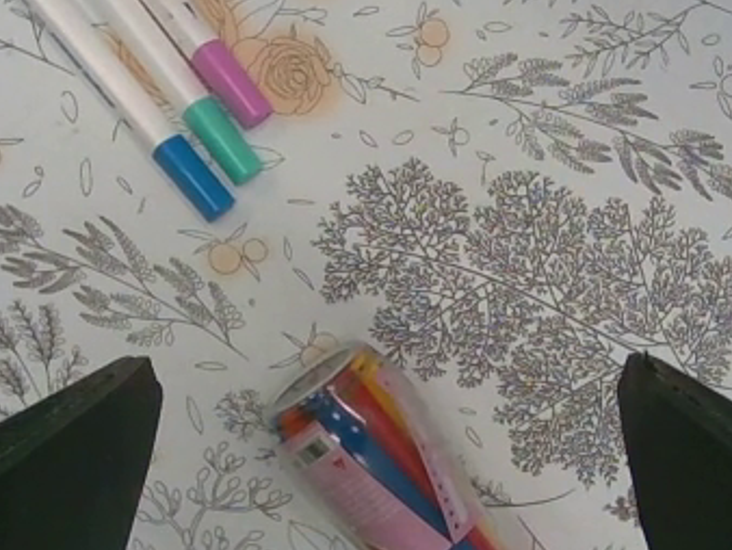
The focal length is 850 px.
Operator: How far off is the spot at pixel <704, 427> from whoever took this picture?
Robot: 10.7 centimeters
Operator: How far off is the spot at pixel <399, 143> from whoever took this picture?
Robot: 29.5 centimeters
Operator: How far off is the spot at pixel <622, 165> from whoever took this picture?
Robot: 29.5 centimeters
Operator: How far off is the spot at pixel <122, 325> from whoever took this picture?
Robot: 30.2 centimeters
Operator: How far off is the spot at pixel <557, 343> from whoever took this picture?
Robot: 30.1 centimeters
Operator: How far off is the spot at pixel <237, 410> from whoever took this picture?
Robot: 30.5 centimeters
